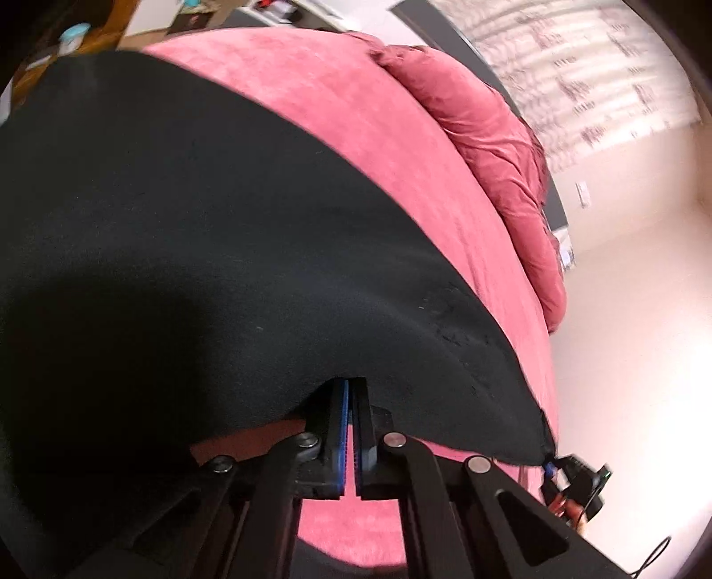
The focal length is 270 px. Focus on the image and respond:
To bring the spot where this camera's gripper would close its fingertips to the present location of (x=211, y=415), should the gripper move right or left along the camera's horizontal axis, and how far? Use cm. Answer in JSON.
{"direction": "left", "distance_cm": 5.3}

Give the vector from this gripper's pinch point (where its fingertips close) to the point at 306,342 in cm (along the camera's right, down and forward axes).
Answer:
(-1.9, -2.0, -1.1)

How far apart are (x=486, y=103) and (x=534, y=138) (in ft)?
2.777

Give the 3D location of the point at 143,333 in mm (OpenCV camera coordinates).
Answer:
(-74, 9, 77)

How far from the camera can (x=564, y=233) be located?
5.029 feet

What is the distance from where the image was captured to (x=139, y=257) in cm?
8.1

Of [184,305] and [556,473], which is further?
[556,473]

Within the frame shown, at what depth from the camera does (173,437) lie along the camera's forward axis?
3.02 inches

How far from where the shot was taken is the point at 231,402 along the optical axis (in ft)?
0.313

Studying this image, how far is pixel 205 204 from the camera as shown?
0.108 meters

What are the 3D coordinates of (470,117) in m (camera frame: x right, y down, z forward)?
(0.385, -0.611, 0.649)

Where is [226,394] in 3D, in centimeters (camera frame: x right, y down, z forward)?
(-4.8, 3.3, 9.5)

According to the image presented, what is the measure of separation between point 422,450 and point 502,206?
103.3cm

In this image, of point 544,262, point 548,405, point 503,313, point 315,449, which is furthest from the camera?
point 544,262

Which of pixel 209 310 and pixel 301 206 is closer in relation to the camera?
pixel 209 310

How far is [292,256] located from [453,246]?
26.6 cm

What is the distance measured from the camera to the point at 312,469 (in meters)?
0.063

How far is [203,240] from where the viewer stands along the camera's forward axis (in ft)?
0.337

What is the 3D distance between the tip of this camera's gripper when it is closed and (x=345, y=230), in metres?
0.093

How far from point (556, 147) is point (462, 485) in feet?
6.506

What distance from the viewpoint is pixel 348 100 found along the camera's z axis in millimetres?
281

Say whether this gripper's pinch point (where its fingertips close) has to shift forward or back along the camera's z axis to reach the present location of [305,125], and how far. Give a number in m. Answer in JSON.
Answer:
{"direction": "forward", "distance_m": 0.069}

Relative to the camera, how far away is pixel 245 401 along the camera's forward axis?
0.099 meters

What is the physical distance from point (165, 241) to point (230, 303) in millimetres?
39

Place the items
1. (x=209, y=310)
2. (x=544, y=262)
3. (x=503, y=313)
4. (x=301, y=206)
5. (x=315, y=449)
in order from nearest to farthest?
(x=315, y=449)
(x=209, y=310)
(x=301, y=206)
(x=503, y=313)
(x=544, y=262)

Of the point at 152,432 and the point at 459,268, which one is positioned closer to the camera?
the point at 152,432

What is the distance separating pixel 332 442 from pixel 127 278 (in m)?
0.093
